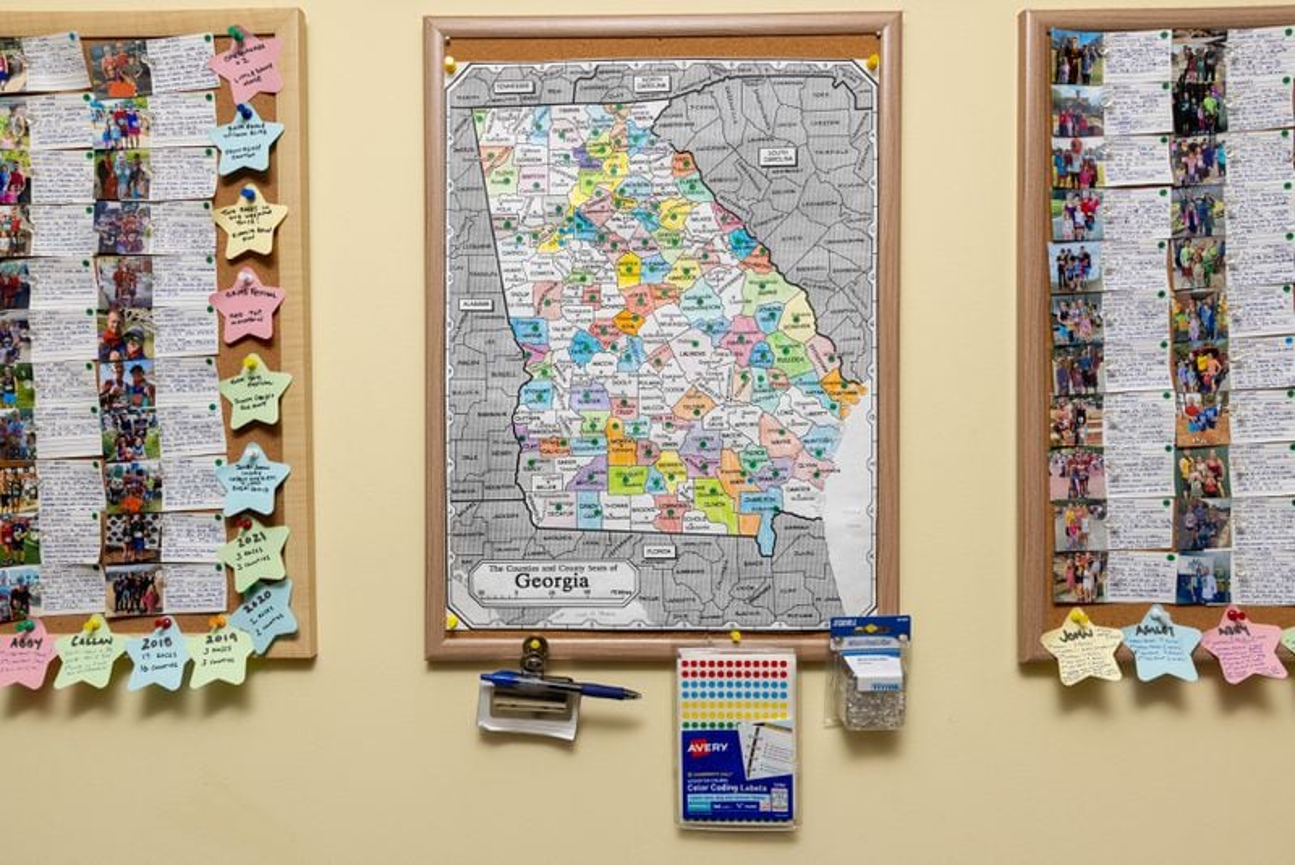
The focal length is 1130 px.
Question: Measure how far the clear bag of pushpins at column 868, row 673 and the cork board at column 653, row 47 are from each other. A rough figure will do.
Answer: I get 0.62 metres.

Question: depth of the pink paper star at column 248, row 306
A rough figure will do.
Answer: Its depth is about 1.08 metres.

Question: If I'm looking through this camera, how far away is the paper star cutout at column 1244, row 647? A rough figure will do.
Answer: 1.06 metres, roughly.

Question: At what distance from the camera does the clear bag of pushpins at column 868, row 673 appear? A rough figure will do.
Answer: Looks like 1.03 metres.

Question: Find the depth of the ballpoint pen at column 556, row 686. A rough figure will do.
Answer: Estimated at 1.05 metres.

